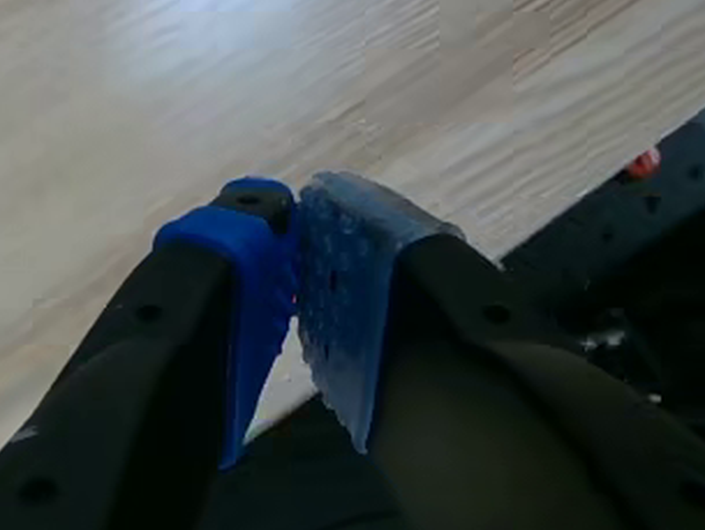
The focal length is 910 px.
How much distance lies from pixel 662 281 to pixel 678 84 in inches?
6.39

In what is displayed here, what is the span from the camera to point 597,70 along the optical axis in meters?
0.255

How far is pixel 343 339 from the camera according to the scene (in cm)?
11.8

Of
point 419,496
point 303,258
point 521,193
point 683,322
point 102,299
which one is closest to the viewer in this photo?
point 419,496

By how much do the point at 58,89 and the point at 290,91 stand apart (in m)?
0.061

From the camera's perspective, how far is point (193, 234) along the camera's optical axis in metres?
0.105

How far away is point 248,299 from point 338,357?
0.017m

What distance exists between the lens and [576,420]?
0.078 m

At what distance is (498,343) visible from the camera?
0.088m

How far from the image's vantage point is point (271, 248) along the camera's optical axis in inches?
4.51

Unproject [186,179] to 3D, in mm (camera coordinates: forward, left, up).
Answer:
(229, 43, 22)

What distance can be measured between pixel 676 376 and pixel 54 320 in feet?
0.891

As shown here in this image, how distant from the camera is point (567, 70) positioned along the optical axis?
0.832ft

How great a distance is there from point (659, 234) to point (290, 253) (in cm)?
39.6

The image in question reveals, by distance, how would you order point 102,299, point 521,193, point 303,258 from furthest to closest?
point 521,193
point 102,299
point 303,258

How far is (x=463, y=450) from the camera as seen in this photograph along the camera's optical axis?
9.2 centimetres

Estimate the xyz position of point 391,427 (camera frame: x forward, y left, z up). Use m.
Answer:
(0.107, -0.004, -0.018)

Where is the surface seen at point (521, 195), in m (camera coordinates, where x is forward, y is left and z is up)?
(0.245, -0.043, 0.019)

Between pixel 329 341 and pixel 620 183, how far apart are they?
39.5 centimetres

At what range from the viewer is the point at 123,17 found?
0.233m

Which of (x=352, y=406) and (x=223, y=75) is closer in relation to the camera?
(x=352, y=406)

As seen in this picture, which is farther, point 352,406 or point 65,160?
point 65,160

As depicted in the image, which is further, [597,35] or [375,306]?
[597,35]
